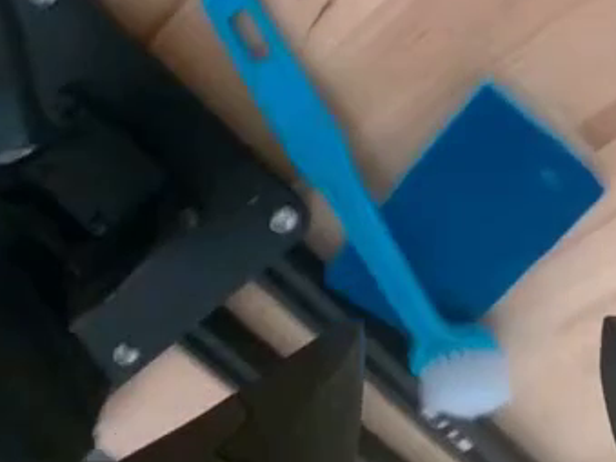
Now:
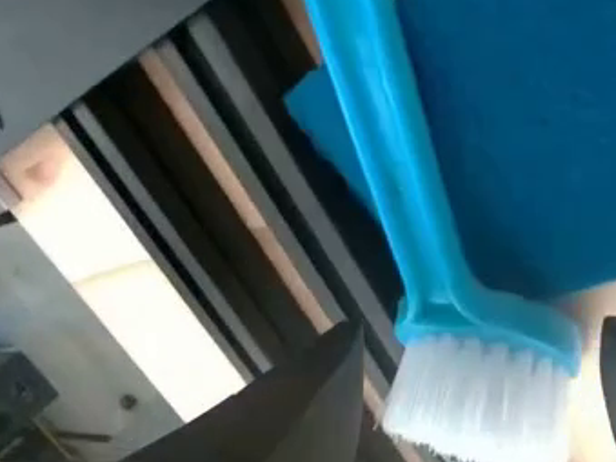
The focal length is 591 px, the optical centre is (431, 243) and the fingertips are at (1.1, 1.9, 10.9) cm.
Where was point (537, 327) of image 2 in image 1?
[477, 334]
